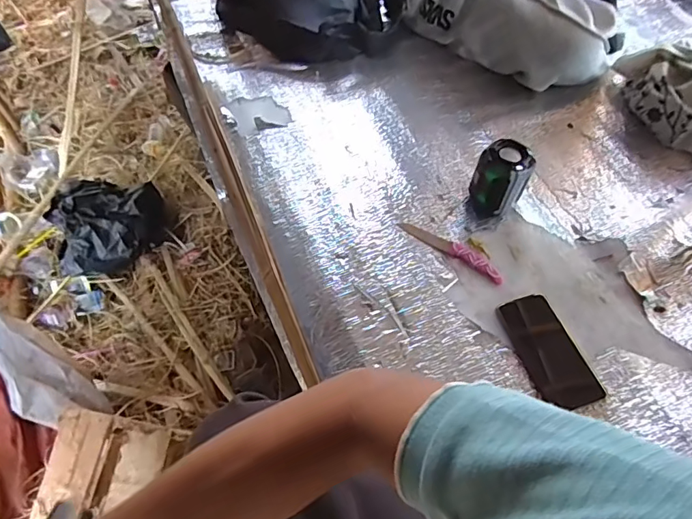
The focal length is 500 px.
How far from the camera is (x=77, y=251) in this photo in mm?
1384

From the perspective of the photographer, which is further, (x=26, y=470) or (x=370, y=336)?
(x=26, y=470)

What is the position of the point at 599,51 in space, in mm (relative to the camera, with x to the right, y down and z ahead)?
(473, -388, 934)

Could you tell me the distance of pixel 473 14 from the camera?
40.36 inches

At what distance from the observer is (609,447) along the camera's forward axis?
196 millimetres

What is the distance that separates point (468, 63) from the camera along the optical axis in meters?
1.083

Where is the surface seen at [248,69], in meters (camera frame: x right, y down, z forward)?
(-0.210, -0.406, 1.075)

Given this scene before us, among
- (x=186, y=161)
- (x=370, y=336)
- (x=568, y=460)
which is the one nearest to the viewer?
(x=568, y=460)

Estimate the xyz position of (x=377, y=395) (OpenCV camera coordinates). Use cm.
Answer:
(1.9, 8.5, 31.2)

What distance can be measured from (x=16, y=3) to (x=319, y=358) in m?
2.234

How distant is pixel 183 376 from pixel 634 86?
1165mm

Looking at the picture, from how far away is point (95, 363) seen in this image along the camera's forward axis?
126.5cm

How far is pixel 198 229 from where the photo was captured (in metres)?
1.473

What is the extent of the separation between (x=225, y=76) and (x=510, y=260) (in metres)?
0.694

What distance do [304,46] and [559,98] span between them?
544mm

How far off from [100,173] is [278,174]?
1027 millimetres

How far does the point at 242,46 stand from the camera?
1121 mm

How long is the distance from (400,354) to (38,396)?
2.369ft

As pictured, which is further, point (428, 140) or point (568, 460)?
point (428, 140)

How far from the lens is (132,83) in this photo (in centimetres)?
177.9

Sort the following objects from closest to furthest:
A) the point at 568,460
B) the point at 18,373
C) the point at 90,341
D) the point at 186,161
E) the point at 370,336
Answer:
the point at 568,460 → the point at 370,336 → the point at 18,373 → the point at 90,341 → the point at 186,161

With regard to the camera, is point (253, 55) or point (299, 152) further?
point (253, 55)

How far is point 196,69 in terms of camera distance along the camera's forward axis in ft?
3.441
